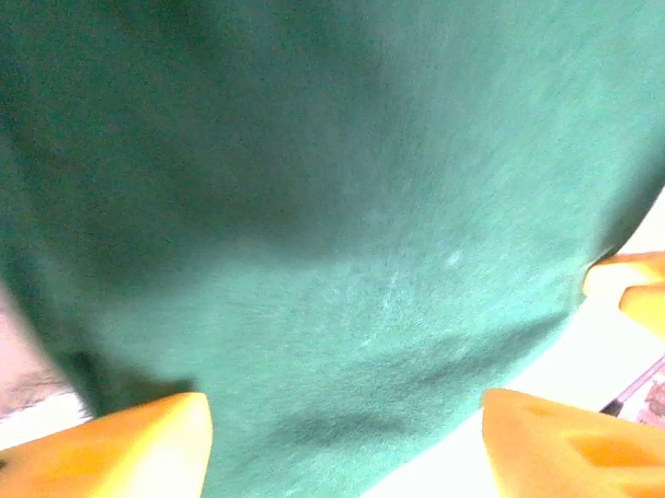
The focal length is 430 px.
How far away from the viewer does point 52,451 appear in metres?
0.068

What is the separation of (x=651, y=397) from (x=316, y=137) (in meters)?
0.855

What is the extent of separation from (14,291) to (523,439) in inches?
3.80

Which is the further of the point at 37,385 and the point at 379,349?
the point at 379,349

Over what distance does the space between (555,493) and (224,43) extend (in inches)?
3.69

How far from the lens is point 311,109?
93 millimetres

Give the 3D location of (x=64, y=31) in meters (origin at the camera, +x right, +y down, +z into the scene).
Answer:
(-0.042, -0.034, 0.067)

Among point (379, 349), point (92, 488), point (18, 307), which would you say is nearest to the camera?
point (92, 488)

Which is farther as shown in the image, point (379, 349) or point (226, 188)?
point (379, 349)

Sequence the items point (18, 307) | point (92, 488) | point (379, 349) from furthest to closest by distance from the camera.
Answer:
point (379, 349) > point (18, 307) > point (92, 488)

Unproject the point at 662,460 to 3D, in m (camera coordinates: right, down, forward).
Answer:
(0.049, 0.031, 0.061)

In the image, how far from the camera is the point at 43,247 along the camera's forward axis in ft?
0.256

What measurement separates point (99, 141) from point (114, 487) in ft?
0.184

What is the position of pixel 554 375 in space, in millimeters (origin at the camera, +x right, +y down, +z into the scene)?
(169, 97, 320)

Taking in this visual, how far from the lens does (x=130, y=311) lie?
8.9 cm

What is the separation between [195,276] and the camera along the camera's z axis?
9.3cm

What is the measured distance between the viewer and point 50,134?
72 millimetres

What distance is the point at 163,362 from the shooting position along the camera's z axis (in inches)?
3.87

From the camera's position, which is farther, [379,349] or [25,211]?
[379,349]

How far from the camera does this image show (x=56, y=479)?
0.061 m

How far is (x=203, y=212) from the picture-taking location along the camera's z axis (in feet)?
0.292

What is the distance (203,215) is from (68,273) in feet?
0.090

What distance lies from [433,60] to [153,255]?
83 millimetres
